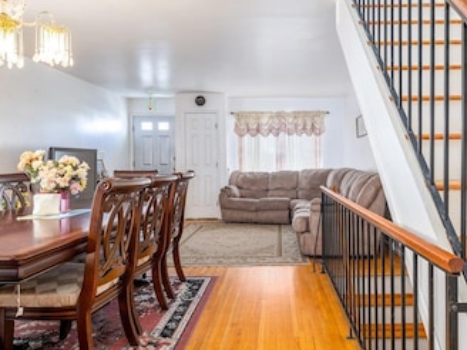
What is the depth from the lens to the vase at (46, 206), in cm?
255.7
